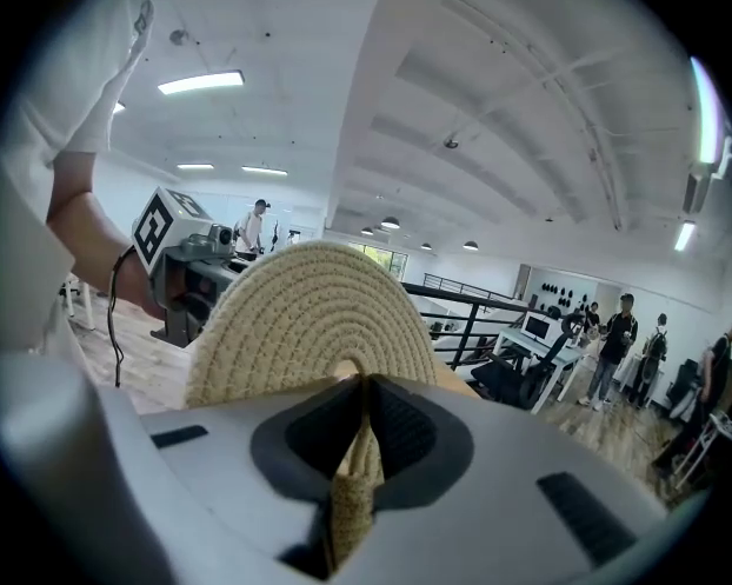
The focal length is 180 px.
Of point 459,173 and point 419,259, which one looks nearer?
point 459,173

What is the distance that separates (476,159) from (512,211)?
2663 millimetres

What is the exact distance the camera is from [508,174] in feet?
9.21

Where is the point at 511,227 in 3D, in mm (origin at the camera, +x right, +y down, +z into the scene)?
(4936, -2174, 4838)

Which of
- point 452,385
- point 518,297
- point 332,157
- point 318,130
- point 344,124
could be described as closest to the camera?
point 452,385

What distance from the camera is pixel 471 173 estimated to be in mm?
3279

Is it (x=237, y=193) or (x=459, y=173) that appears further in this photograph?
(x=237, y=193)

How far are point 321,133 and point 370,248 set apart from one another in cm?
437.1

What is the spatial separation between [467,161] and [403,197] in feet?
8.75

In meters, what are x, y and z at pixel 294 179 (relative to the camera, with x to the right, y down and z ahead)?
(-2.172, -3.440, 4.652)

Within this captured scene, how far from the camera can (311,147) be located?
3570 millimetres

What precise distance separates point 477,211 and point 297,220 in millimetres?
5891

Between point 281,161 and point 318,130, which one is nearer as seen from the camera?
point 318,130

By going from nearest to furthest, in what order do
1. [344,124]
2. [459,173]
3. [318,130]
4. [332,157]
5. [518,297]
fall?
[344,124] < [318,130] < [459,173] < [332,157] < [518,297]

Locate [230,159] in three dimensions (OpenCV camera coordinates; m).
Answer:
(-4.117, -4.006, 3.792)

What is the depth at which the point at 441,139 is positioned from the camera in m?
2.56

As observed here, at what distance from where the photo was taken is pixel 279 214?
4858 mm

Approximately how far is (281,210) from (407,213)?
173.98 inches

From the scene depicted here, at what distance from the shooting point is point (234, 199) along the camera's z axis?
4.40m

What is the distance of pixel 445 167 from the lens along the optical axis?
3.42 metres

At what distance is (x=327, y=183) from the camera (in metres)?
4.90

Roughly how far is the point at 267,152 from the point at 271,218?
75.21 inches

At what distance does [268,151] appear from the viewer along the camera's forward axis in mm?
3659
